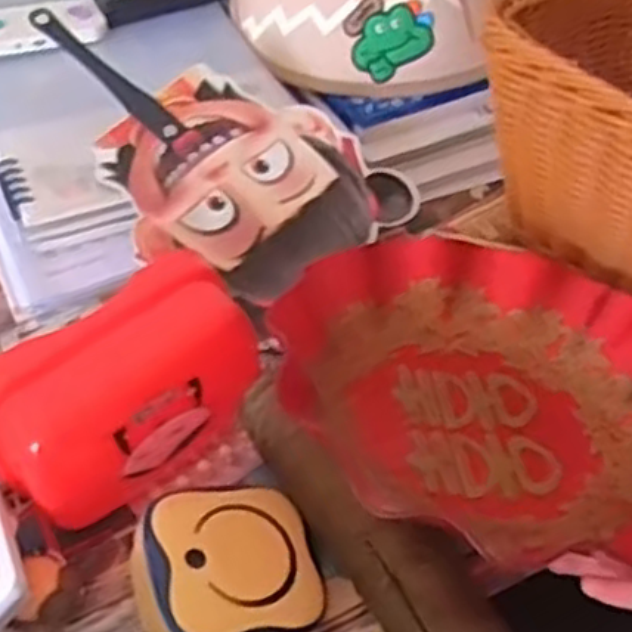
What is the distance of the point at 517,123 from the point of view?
20.01 inches

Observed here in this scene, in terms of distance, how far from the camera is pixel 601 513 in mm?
412

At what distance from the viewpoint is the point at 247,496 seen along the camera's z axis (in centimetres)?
43.5

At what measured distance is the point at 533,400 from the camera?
480mm

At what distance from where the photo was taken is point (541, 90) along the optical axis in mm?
479

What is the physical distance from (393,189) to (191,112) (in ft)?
0.43

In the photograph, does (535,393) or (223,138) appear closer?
(535,393)

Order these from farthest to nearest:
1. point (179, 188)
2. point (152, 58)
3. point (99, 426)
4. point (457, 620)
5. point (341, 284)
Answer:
point (152, 58)
point (179, 188)
point (341, 284)
point (99, 426)
point (457, 620)

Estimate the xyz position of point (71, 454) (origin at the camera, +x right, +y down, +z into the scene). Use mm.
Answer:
(-105, 59, 414)

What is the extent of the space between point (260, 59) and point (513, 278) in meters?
0.25

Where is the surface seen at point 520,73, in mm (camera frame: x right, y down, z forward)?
(102, -121, 483)

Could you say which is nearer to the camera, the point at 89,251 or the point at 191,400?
the point at 191,400

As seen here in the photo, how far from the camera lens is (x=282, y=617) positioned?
403mm

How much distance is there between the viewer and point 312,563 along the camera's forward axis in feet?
1.40

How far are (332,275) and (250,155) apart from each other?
141mm

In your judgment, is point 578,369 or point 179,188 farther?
point 179,188

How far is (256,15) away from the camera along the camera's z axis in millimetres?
665

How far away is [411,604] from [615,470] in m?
0.12

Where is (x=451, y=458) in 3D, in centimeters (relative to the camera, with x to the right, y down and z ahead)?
(6.2, 6.5, 43.9)

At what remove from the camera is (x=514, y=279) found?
0.52 meters

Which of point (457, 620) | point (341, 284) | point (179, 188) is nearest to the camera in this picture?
point (457, 620)

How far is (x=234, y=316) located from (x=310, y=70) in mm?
259

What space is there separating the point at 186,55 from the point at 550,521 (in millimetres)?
401
